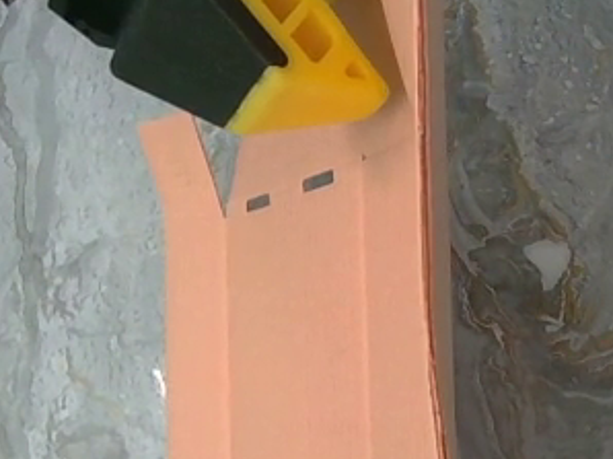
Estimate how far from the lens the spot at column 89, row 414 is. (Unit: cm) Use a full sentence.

The distance between the lens and the spot at column 89, row 414 is 38.2 cm.

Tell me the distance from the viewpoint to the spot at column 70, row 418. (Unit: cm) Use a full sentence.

The distance from the camera to the spot at column 70, row 418 is 38.5 cm.

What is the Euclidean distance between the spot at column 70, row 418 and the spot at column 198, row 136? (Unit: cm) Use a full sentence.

The vector from the spot at column 70, row 418 to the spot at column 198, row 136 has a length of 14.3 cm.

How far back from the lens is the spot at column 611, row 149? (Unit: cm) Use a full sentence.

The spot at column 611, row 149 lies at roughly 33.2 cm from the camera.

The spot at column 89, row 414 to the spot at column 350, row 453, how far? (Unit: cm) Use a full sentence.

The distance from the spot at column 89, row 414 to the spot at column 350, row 453 is 20.6 cm.

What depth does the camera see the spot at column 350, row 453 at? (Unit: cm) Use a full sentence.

The camera sees the spot at column 350, row 453 at a depth of 21.0 cm.

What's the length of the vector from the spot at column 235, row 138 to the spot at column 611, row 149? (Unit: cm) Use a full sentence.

Going straight from the spot at column 235, row 138 to the spot at column 611, row 149 covers 17.8 cm.

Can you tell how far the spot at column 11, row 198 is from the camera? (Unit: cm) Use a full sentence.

The estimated depth of the spot at column 11, row 198 from the camera is 44.5 cm.

